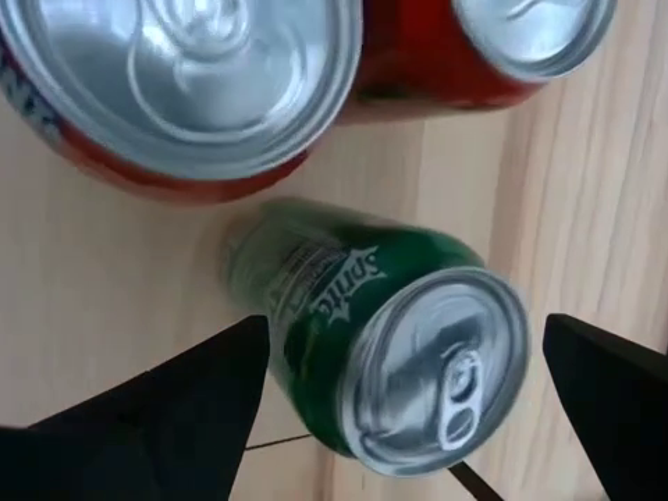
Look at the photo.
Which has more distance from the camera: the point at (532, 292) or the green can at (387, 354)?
The point at (532, 292).
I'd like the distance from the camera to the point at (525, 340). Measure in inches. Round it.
4in.
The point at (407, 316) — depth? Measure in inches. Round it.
4in.
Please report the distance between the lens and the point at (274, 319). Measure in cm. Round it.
13cm.
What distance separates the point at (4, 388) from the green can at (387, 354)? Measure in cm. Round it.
20cm.
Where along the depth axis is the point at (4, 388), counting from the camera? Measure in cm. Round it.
22cm.
